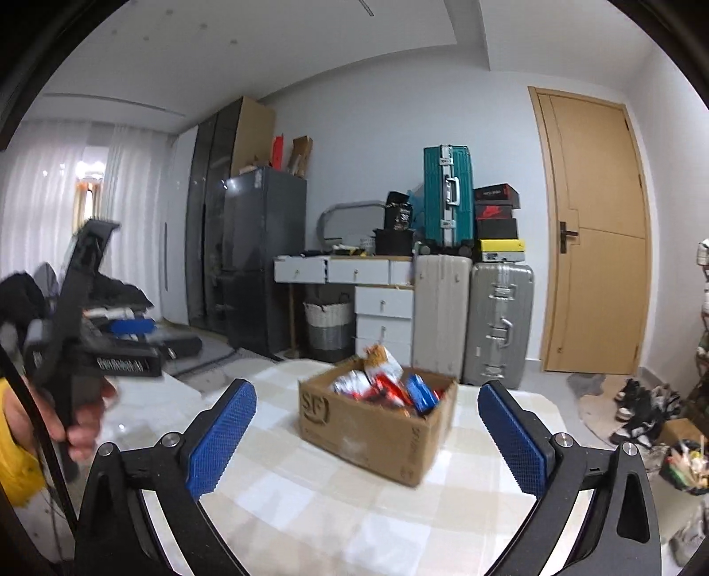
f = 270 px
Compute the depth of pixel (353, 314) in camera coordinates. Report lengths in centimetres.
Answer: ~218.1 centimetres
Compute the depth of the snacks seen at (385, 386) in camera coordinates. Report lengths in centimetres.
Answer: ~42.2 centimetres
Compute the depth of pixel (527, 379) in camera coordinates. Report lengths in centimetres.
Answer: ~194.4 centimetres
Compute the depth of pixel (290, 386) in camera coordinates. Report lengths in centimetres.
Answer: ~67.4 centimetres
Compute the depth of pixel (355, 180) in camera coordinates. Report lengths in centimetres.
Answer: ~236.3 centimetres
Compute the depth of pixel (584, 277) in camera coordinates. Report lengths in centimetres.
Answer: ~182.9 centimetres
